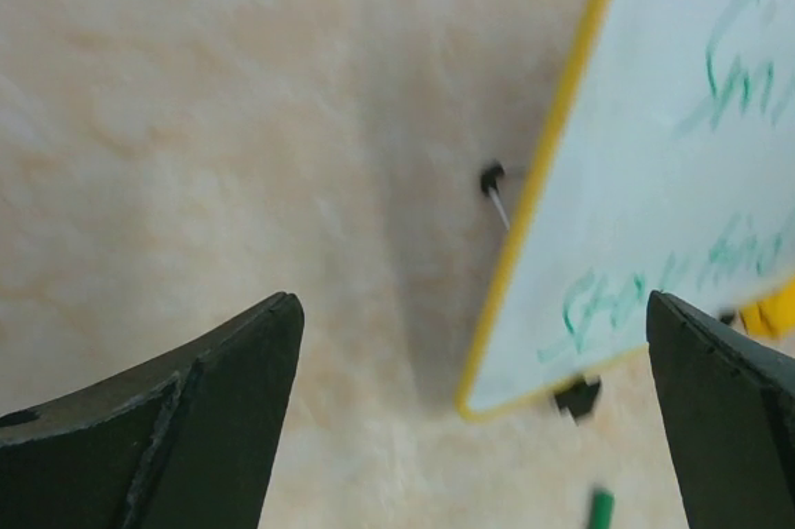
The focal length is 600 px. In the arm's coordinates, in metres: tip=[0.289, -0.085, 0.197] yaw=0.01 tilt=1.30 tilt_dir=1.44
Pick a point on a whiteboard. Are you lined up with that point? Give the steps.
Whiteboard: at (786, 13)
Where the gripper would land if it went straight down: (298, 391)
Offset right in the picture ≈ 0.135 m
Offset up in the picture ≈ 0.139 m
Picture right, in the arm's axes = (cos(yaw), sin(yaw)) = (cos(0.01), sin(0.01)) = (1.000, 0.010)
Picture up, in the arm's axes = (-sin(yaw), cos(yaw)) = (-0.010, 1.000)
Move = offset right × picture right + offset up × picture up = 0.135 × (1.000, 0.010) + 0.139 × (-0.010, 1.000) = (0.134, 0.140) m
Target = tip + move = (0.289, -0.085) + (0.134, 0.140) = (0.423, 0.055) m
Length of the move = √(0.134² + 0.140²) = 0.194 m
Lined up (within 0.02 m)? 0.194 ≥ 0.02, so no
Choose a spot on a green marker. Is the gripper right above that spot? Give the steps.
Green marker: at (602, 498)
Where the gripper would land if it went straight down: (298, 391)
Offset right in the picture ≈ 0.195 m
Offset up in the picture ≈ -0.051 m
Picture right, in the arm's axes = (cos(yaw), sin(yaw)) = (cos(0.01), sin(0.01)) = (1.000, 0.010)
Picture up, in the arm's axes = (-sin(yaw), cos(yaw)) = (-0.010, 1.000)
Move = offset right × picture right + offset up × picture up = 0.195 × (1.000, 0.010) + (-0.051) × (-0.010, 1.000) = (0.196, -0.049) m
Target = tip + move = (0.289, -0.085) + (0.196, -0.049) = (0.485, -0.134) m
Length of the move = √(0.196² + (-0.049)²) = 0.202 m
Lined up (within 0.02 m)? 0.202 ≥ 0.02, so no
